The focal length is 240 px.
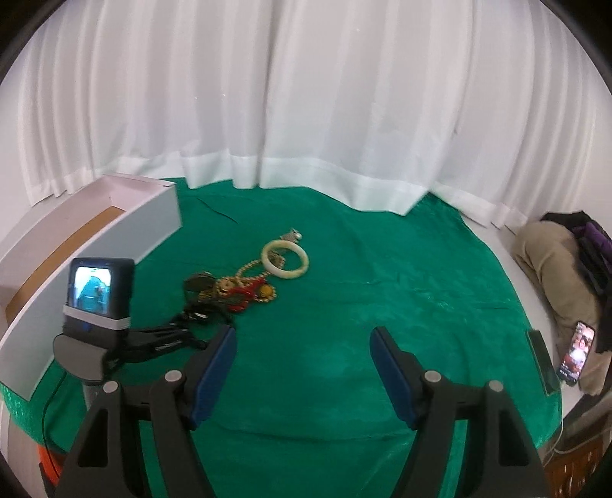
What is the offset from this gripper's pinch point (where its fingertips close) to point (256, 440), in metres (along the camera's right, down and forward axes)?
(-0.049, 0.145, 0.058)

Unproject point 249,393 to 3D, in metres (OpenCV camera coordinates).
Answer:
(-0.059, 0.144, 0.227)

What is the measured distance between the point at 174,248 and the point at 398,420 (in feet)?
1.467

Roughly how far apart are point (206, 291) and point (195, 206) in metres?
0.293

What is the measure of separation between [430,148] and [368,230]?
282mm

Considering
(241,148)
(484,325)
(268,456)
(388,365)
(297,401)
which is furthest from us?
(241,148)

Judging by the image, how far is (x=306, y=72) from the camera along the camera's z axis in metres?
0.407

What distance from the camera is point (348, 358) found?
0.273m

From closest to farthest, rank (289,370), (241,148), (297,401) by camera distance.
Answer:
(297,401) < (289,370) < (241,148)

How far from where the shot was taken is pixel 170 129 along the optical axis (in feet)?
1.695

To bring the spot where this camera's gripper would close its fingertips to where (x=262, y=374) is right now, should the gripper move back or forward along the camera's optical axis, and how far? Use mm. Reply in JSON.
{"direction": "forward", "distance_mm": 118}

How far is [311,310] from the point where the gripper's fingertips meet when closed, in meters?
0.198

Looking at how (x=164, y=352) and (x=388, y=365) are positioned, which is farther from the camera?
(x=164, y=352)

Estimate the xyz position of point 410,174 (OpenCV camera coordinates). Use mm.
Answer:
(271, -223, 515)

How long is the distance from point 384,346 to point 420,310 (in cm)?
29.1

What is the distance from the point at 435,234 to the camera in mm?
523

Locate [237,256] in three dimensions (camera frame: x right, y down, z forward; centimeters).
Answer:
(-11.4, -1.2, 39.5)

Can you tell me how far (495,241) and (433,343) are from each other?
57.9 cm

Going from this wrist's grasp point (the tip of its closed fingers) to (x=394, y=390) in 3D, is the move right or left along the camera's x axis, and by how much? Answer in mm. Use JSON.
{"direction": "right", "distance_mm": 34}

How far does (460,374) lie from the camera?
24.7cm

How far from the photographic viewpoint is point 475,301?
0.355 metres

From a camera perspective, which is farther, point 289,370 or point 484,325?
point 484,325

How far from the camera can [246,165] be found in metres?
0.545

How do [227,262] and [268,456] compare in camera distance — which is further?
[227,262]

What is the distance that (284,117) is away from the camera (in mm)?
478

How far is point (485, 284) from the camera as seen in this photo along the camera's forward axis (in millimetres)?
391

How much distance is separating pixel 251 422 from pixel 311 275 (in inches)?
9.41
